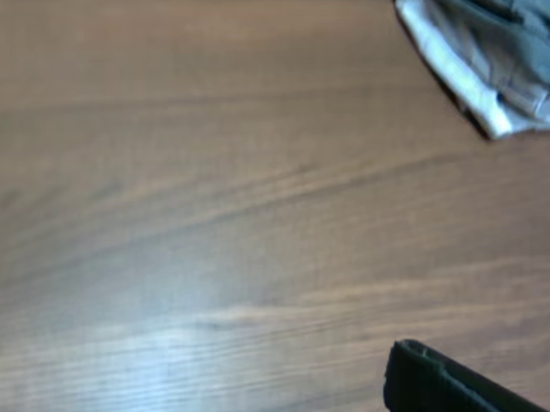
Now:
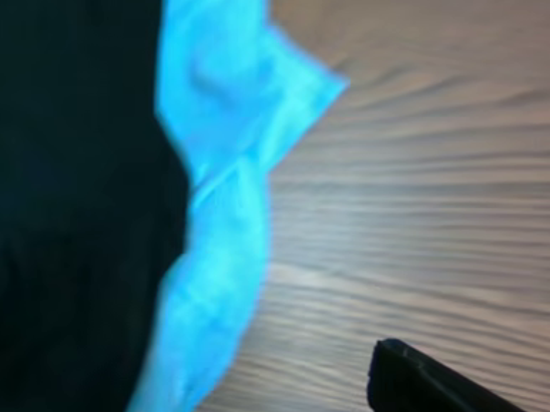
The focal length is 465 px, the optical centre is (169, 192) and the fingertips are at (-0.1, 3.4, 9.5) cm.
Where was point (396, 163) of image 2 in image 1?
[24, 259]
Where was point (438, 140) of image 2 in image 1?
[52, 234]
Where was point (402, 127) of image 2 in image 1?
[23, 232]
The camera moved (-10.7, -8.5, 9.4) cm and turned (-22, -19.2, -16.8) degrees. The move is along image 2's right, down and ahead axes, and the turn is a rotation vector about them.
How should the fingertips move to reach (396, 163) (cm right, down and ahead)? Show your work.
Same point in image 1: (24, 259)
Lens distortion: small
With the camera's turn undone = (24, 259) rotated by (22, 19.2, 16.8) degrees = (196, 58)
Disparity in x = 196 - 396 = -200 px
Pixels from centre = 196 - 169 = 27 px
Depth = (focal length * move right - pixels from centre * move ahead) / disparity = (465 * (-10.7) - 27 * 9.4) / (-200) = (-4975.5 - 253.8) / (-200) = -5229.3 / (-200) = 26.1 cm
Right of the camera = (x - centre x) * depth / focal length = (396 - 169) * 26.1 / 465 = 12.7 cm
Down from the camera = (y - centre y) * depth / focal length = (163 - 192) * 26.1 / 465 = -1.6 cm
From the fingertips = (right, down, depth) - fingertips = (12.7, -1.6, 26.1) - (-0.1, 3.4, 9.5) = (12.8, -5.0, 16.6) cm
Between the fingers? no
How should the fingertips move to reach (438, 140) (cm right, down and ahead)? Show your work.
Same point in image 1: (52, 234)
Lens distortion: small
With the camera's turn undone = (52, 234) rotated by (22, 19.2, 16.8) degrees = (228, 40)
Disparity in x = 228 - 438 = -210 px
Pixels from centre = 228 - 169 = 59 px
Depth = (focal length * move right - pixels from centre * move ahead) / disparity = (465 * (-10.7) - 59 * 9.4) / (-210) = (-4975.5 - 554.6) / (-210) = -5530.1 / (-210) = 26.3 cm
Right of the camera = (x - centre x) * depth / focal length = (438 - 169) * 26.3 / 465 = 15.2 cm
Down from the camera = (y - centre y) * depth / focal length = (140 - 192) * 26.3 / 465 = -2.9 cm
From the fingertips = (right, down, depth) - fingertips = (15.2, -2.9, 26.3) - (-0.1, 3.4, 9.5) = (15.3, -6.3, 16.8) cm
Between the fingers? no
